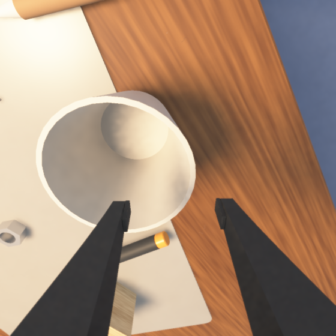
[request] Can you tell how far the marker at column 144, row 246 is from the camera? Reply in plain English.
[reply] Looks like 253 millimeters.
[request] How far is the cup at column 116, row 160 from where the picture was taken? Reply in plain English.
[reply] About 203 millimeters from the camera.
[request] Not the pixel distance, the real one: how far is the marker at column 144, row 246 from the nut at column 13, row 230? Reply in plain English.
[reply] Approximately 141 millimeters.
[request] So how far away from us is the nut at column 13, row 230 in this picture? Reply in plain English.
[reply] Close to 248 millimeters.
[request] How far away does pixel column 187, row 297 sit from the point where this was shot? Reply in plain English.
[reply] About 325 millimeters.
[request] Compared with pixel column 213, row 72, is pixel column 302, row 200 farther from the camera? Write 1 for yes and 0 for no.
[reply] 1
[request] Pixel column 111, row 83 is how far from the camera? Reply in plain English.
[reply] Its depth is about 182 millimeters.
